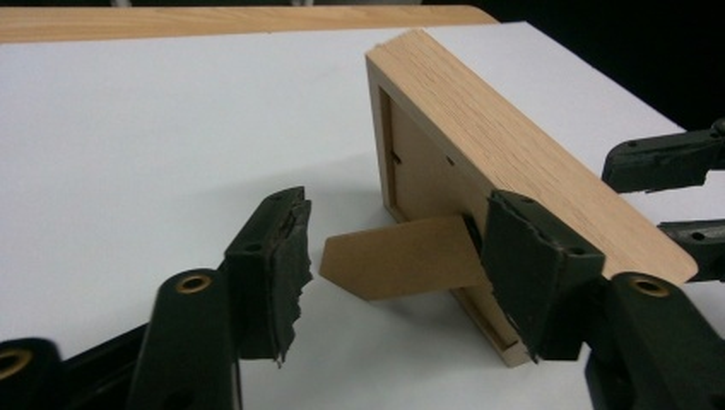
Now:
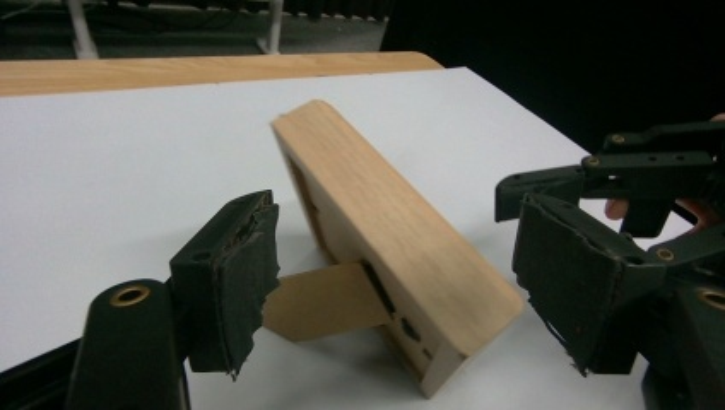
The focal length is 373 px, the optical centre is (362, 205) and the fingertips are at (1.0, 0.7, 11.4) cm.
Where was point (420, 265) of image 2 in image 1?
[562, 213]
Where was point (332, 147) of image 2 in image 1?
[441, 80]
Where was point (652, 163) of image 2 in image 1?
out of view
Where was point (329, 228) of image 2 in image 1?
[410, 180]
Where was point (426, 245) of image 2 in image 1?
[567, 190]
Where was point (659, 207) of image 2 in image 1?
out of view
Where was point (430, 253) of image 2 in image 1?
[572, 200]
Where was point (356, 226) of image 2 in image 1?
[476, 167]
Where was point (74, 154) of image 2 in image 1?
[133, 101]
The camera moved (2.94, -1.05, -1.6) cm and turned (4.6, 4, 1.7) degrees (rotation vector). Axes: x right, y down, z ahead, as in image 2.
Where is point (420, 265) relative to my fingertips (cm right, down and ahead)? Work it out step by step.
In image 1: (562, 213)
Lens distortion: small
Without the rotation = (562, 213) rotated by (-4.6, -4, -1.7) degrees = (531, 237)
Parallax in x = 531 − 420 = 111 px
Pixels from centre = 531 − 362 = 169 px
Depth = (focal length × move right − pixels from centre × move ahead) / parallax = (373 × 2.94 − 169 × (-1.6)) / 111 = (1096.62 − (-270.4)) / 111 = 1367.02 / 111 = 12.3 cm
Right of the camera = (x − centre x) × depth / focal length = (420 − 362) × 12.3 / 373 = 1.9 cm
Down from the camera = (y − centre y) × depth / focal length = (265 − 205) × 12.3 / 373 = 2.0 cm
Offset = (right, down, depth) − fingertips = (1.9, 2.0, 12.3) − (1.0, 0.7, 11.4) = (0.9, 1.3, 0.9) cm
Would the fingertips close on that exact spot? maybe
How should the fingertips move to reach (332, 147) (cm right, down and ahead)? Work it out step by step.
In image 1: (441, 80)
Lens distortion: small
Without the rotation = (441, 80) rotated by (-4.6, -4, -1.7) degrees = (409, 112)
Parallax in x = 409 − 332 = 77 px
Pixels from centre = 409 − 362 = 47 px
Depth = (focal length × move right − pixels from centre × move ahead) / parallax = (373 × 2.94 − 47 × (-1.6)) / 77 = (1096.62 − (-75.2)) / 77 = 1171.82 / 77 = 15.2 cm
Right of the camera = (x − centre x) × depth / focal length = (332 − 362) × 15.2 / 373 = -1.2 cm
Down from the camera = (y − centre y) × depth / focal length = (147 − 205) × 15.2 / 373 = -2.4 cm
Offset = (right, down, depth) − fingertips = (-1.2, -2.4, 15.2) − (1.0, 0.7, 11.4) = (-2.2, -3.1, 3.8) cm
Would the fingertips close on that exact spot? no
